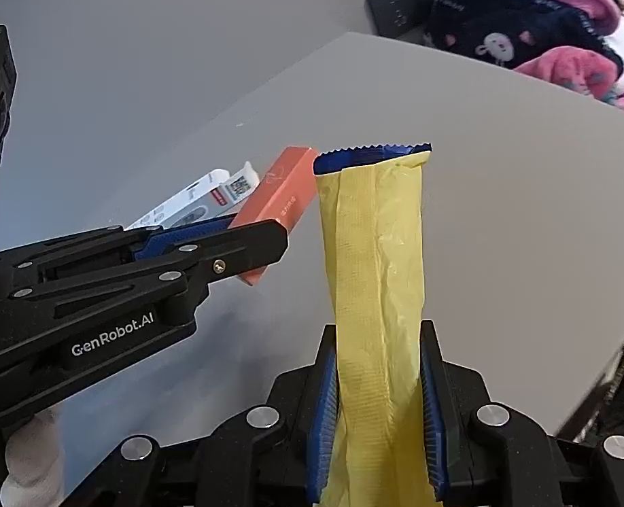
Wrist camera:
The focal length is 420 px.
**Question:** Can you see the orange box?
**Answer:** yep

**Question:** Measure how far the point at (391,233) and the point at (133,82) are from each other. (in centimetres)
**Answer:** Estimated: 43.7 cm.

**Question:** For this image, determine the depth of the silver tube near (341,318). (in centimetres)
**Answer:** I can't find the silver tube in this picture.

